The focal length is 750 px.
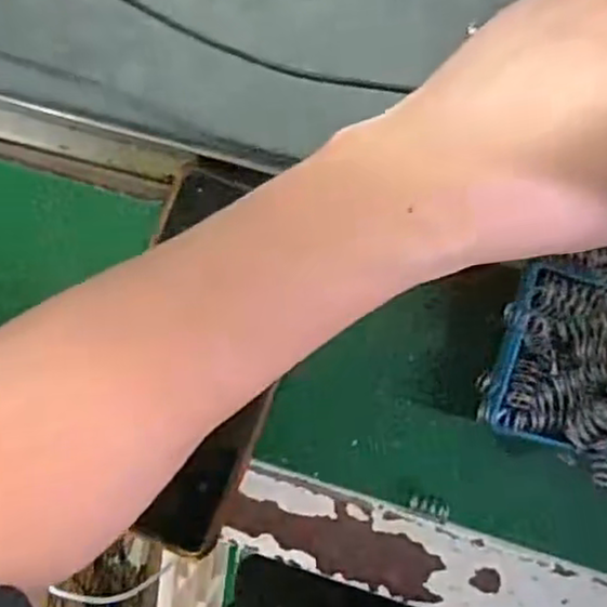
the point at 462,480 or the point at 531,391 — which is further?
the point at 462,480

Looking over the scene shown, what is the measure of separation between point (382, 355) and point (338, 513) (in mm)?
73

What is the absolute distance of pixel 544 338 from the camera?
0.973 ft

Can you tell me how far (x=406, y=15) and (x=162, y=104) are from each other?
0.107 metres

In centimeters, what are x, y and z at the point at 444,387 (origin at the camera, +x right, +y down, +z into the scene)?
(6.2, 3.7, 33.2)

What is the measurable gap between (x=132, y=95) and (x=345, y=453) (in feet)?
0.602

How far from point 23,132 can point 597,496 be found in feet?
1.018

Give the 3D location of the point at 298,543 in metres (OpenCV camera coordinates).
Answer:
(-0.002, 0.108, 0.339)

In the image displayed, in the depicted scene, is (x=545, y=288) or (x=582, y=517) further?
(x=582, y=517)

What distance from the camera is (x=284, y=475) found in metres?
0.339

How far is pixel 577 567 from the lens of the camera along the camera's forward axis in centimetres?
32.3

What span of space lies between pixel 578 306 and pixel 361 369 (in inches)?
3.82

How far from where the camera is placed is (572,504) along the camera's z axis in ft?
1.076

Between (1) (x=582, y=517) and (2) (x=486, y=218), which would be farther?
(1) (x=582, y=517)

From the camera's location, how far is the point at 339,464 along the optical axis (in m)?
0.344

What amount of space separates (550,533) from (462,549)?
0.128ft

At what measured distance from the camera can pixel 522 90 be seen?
0.667 ft

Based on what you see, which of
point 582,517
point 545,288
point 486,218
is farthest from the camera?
point 582,517

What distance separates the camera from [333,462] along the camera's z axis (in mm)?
344

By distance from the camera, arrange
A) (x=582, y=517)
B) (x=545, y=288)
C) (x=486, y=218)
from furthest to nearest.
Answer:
(x=582, y=517) → (x=545, y=288) → (x=486, y=218)

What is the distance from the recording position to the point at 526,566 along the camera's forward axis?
0.325 metres

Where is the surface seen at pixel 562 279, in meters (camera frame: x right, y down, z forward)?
(0.101, -0.009, 0.293)

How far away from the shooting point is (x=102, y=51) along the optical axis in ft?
1.042
